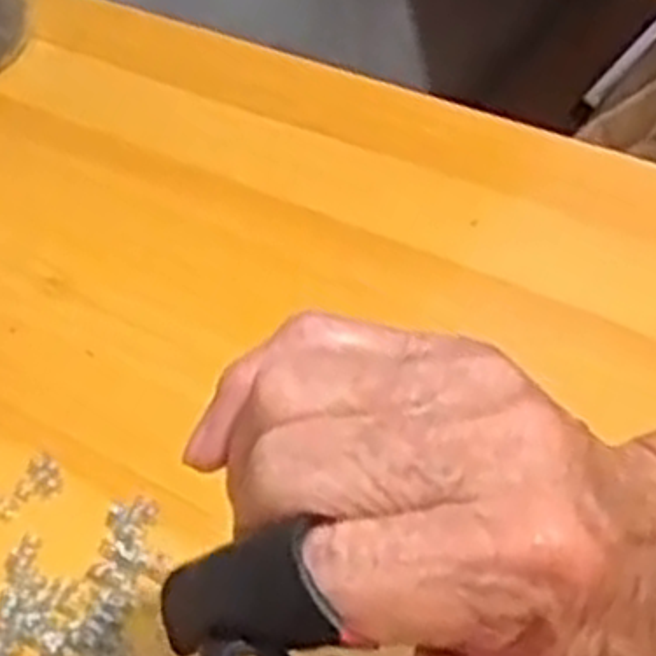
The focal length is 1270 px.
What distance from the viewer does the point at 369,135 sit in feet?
1.874

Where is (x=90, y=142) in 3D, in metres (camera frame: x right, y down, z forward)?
(-0.112, -0.087, 0.588)

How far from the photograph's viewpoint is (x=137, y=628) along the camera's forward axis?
395mm

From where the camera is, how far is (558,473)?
0.820ft

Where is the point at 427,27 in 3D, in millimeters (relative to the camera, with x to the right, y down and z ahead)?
(142, -425, 1758)

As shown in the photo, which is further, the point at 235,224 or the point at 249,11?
the point at 249,11

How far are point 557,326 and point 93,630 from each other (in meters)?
0.197

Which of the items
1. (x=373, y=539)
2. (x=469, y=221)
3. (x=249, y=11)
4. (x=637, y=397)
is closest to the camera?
(x=373, y=539)

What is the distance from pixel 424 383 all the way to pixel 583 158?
299mm

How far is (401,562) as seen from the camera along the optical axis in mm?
242

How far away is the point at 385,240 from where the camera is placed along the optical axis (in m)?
0.516

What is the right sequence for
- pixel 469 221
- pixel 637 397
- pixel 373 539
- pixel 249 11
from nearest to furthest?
pixel 373 539 → pixel 637 397 → pixel 469 221 → pixel 249 11

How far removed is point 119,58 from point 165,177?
11.2 centimetres

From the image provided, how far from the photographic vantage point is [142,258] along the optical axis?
1.721 ft

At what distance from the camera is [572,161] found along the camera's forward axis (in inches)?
21.15

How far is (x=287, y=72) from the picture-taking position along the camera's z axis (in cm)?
60.5

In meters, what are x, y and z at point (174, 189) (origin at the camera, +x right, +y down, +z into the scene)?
(-0.068, -0.061, 0.556)

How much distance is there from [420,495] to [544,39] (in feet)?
5.337

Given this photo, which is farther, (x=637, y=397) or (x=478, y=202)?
(x=478, y=202)

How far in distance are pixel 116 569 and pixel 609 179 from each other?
0.842 ft

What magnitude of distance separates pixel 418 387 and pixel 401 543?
35 millimetres

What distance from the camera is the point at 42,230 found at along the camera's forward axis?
546 mm
